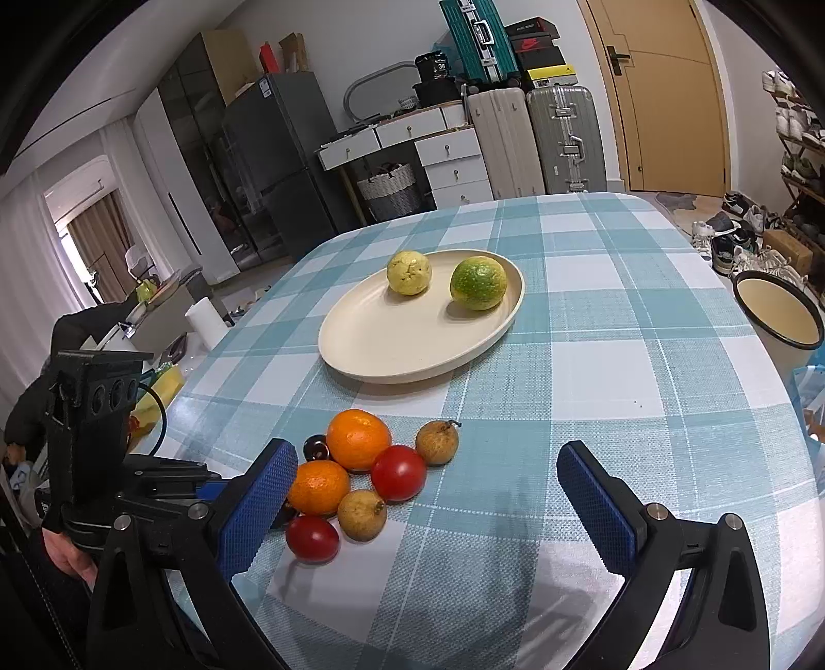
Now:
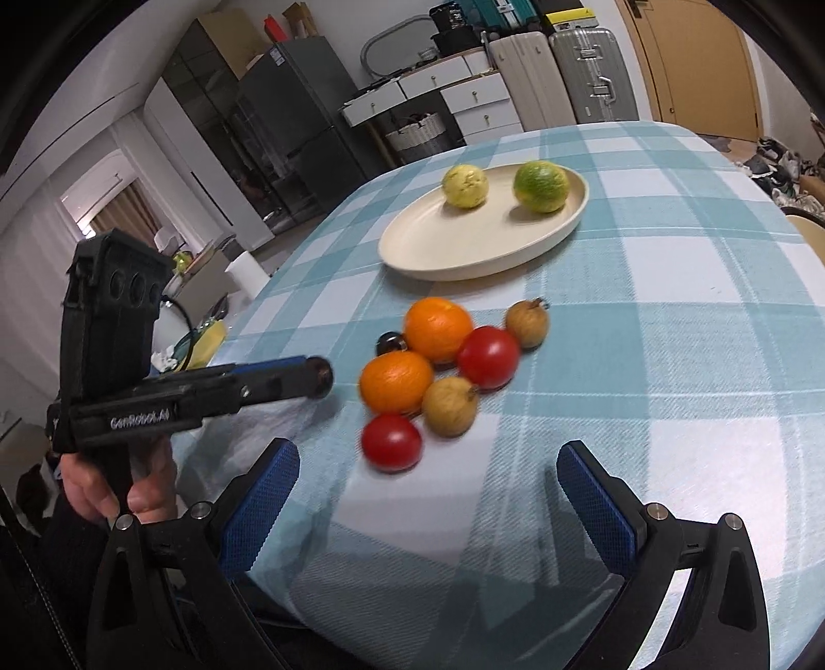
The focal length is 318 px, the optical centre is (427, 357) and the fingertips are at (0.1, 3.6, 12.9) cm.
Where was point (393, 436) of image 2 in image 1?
[314, 536]
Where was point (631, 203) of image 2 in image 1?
[571, 299]
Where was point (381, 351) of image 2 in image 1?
[307, 453]
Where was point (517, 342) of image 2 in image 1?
[425, 462]
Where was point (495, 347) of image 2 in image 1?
[403, 467]
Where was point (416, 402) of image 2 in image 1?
[333, 508]
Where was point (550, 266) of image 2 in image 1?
[474, 374]
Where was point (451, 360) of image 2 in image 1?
[367, 470]
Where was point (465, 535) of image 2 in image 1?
[371, 620]
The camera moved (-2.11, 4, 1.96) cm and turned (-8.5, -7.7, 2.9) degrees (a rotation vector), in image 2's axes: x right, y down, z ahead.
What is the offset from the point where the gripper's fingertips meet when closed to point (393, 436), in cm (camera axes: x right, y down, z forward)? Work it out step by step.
Match in image 1: (314, 536)
Lens distortion: too large to triangulate
Estimated depth ≈ 14.1 cm
Right of the camera = (x - centre x) * depth / focal length = (393 - 427) * 14.1 / 318 = -1.5 cm
Down from the camera = (y - centre y) * depth / focal length = (436 - 357) * 14.1 / 318 = 3.5 cm
From the fingertips = (right, down, depth) - fingertips = (-1.5, 3.5, 14.1) - (0.1, 3.6, 12.9) = (-1.6, -0.1, 1.2) cm
Is that point where the fingertips would close? maybe
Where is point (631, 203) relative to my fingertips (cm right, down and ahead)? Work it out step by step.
Match in image 1: (571, 299)
Lens distortion: too large to triangulate
Estimated depth ≈ 21.3 cm
Right of the camera ≈ 18.1 cm
Down from the camera ≈ -13.6 cm
From the fingertips = (right, down, depth) - fingertips = (18.1, -13.6, 21.3) - (0.1, 3.6, 12.9) = (18.0, -17.2, 8.4) cm
Is that point where the fingertips would close? no
